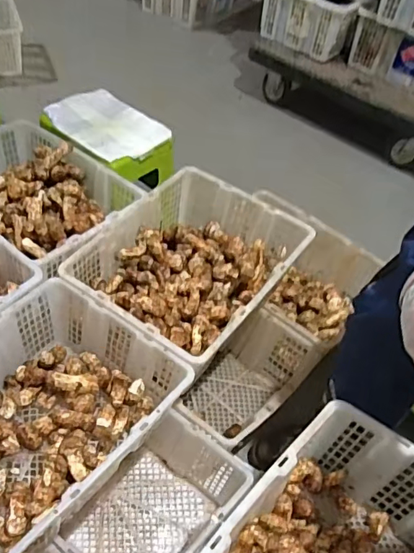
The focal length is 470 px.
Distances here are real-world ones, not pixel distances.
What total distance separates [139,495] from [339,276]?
34.07 inches

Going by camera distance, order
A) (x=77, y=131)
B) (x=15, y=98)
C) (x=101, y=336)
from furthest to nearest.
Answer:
(x=15, y=98) > (x=77, y=131) > (x=101, y=336)

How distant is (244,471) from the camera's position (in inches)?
35.41

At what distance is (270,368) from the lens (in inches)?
49.14

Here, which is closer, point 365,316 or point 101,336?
point 365,316

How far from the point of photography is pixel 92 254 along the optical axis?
1.03 metres

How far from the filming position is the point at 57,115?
1.46m

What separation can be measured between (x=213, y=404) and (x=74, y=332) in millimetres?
399

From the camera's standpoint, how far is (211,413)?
3.790 ft

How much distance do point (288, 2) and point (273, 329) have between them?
1.45 metres

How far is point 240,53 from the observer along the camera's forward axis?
272.1 cm

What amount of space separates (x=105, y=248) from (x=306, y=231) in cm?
44.8

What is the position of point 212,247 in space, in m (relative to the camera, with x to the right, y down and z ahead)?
(0.002, -0.046, 1.207)

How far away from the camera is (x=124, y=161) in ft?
4.34

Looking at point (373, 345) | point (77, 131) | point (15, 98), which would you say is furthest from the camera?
point (15, 98)

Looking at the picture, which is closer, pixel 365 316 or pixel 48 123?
pixel 365 316

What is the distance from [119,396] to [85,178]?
2.011 ft

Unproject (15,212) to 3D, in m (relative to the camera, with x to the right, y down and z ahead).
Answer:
(-0.463, -0.139, 1.169)

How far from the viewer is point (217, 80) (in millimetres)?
2478

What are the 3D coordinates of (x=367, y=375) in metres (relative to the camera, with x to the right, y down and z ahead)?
(0.255, 0.171, 0.812)

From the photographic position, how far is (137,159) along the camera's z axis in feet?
4.47

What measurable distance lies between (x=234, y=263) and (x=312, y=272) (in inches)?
17.80
